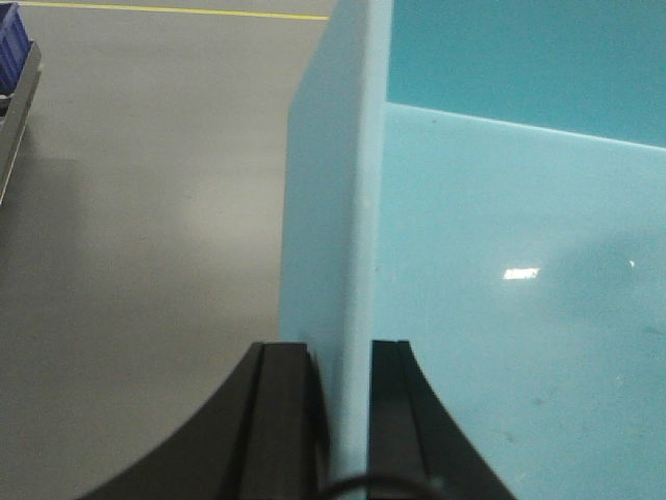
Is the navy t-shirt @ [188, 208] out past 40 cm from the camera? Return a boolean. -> No navy t-shirt in view, so I can't say.
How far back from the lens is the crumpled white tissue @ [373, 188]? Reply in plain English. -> I can't find the crumpled white tissue in this picture.
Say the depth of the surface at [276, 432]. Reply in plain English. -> About 8.5 cm from the camera.
